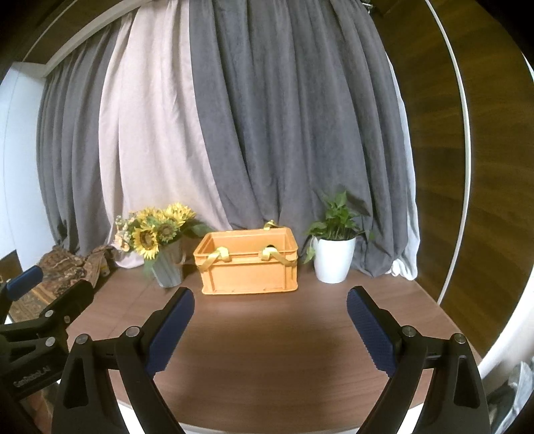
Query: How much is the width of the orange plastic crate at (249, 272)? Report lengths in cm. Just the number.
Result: 28.5
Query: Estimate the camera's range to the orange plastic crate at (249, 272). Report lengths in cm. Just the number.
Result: 57.1
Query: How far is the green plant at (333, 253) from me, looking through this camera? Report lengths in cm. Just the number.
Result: 57.3
